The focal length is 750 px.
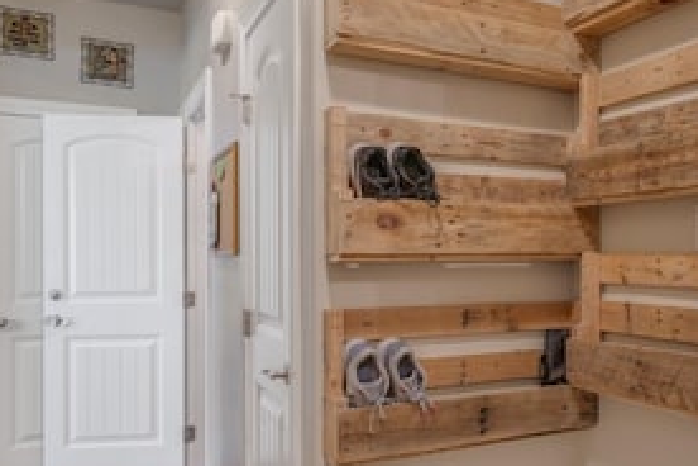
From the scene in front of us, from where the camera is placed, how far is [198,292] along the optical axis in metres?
4.24

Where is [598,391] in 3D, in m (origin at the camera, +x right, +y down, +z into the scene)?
(0.65, 0.41, 1.86)

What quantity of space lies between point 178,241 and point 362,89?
2610 millimetres

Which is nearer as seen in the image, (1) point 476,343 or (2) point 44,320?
(1) point 476,343

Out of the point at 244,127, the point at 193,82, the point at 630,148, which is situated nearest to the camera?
the point at 630,148

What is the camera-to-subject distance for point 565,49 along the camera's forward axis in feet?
6.64

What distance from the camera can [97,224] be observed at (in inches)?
172

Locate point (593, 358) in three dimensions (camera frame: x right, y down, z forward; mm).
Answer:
(638, 327, 1874)

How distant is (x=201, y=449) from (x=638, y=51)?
10.5 ft

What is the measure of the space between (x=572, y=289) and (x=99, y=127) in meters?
3.04

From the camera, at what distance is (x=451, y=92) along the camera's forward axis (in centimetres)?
201

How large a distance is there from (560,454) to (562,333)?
361 mm

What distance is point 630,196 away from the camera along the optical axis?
174 centimetres

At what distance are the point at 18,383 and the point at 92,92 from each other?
161 cm

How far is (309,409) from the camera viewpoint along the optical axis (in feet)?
6.23

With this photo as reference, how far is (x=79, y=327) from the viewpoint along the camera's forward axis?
14.2 ft

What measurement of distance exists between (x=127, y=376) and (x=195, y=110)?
4.74 ft

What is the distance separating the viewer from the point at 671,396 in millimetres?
1577

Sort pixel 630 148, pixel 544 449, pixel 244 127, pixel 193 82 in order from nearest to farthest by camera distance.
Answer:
pixel 630 148, pixel 544 449, pixel 244 127, pixel 193 82

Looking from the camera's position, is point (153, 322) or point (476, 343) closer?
point (476, 343)

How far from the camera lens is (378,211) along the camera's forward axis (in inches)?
72.1

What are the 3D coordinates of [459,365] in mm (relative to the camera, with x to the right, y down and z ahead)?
(290, 347, 1935)

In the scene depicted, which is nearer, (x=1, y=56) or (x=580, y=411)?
(x=580, y=411)
